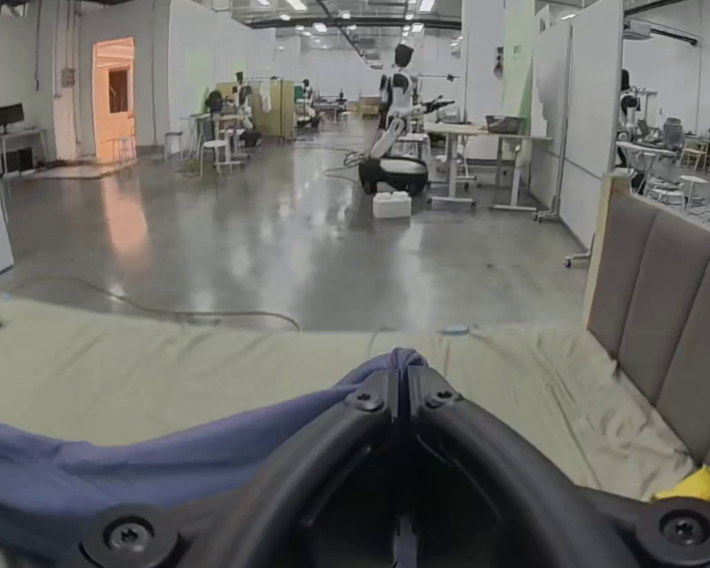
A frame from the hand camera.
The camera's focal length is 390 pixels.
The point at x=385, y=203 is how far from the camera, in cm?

It's roughly 325 cm from the lens.

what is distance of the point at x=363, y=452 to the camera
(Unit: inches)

Roughly 3 in.

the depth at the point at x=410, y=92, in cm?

Looks like 345 cm.

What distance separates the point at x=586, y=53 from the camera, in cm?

Estimated at 210 cm.

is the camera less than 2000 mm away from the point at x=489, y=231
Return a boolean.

false

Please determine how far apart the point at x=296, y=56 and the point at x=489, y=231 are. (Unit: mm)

About 5562 mm, straight-line.

